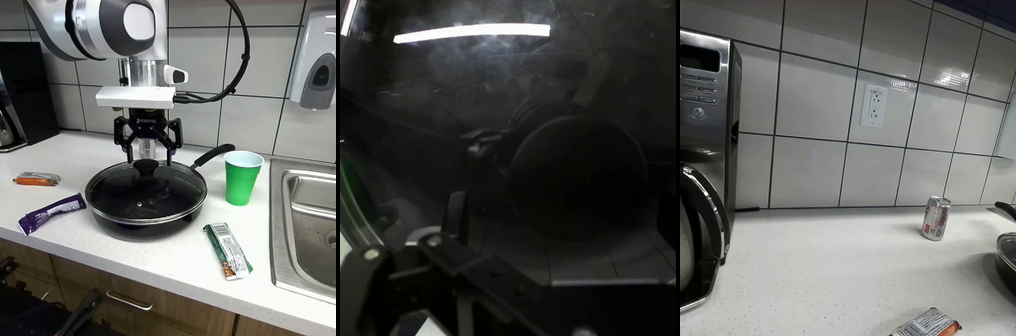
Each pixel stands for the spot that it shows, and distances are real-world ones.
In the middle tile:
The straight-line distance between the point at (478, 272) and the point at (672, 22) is 222 mm.
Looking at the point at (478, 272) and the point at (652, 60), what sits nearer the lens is the point at (478, 272).
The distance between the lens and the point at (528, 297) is 82 mm.
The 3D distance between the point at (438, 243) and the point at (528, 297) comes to 39 mm.
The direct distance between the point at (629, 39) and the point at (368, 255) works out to 215 mm.
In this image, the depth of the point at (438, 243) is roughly 109 mm.
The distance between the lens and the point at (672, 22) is 236 mm.
